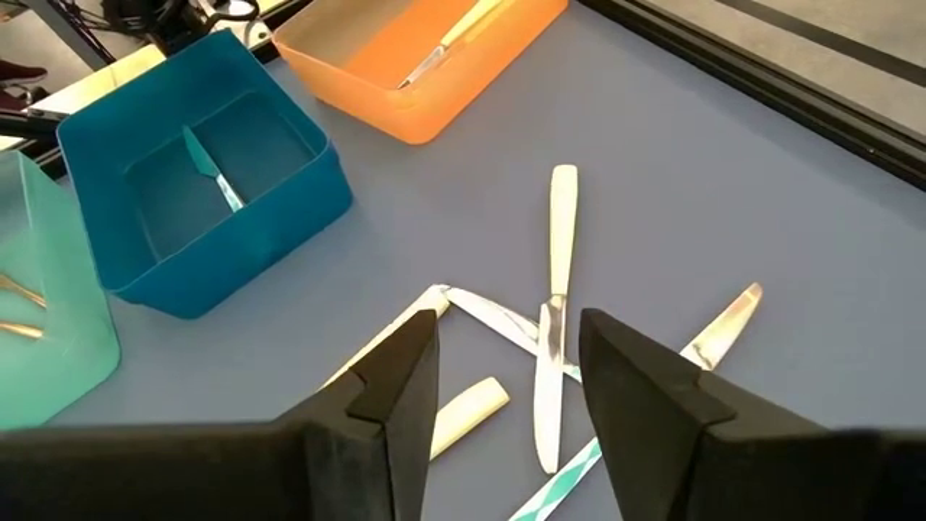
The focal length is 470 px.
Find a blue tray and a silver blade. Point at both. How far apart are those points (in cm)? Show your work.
Blue tray: pixel (139, 164), depth ~ 48.7 cm
Silver blade: pixel (547, 377), depth ~ 28.2 cm
Gap in the image plane ~ 42.4 cm
Depth gap = 48.7 - 28.2 = 20.5 cm
Straight-line distance = sqrt(gap in the image plane**2 + depth gap**2) = sqrt(42.4**2 + 20.5**2) = 47.1 cm
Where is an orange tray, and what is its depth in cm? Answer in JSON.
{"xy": [355, 42], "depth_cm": 50.4}
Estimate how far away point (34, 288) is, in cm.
42.0
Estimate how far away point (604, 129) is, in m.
0.382
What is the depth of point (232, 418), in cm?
31.6
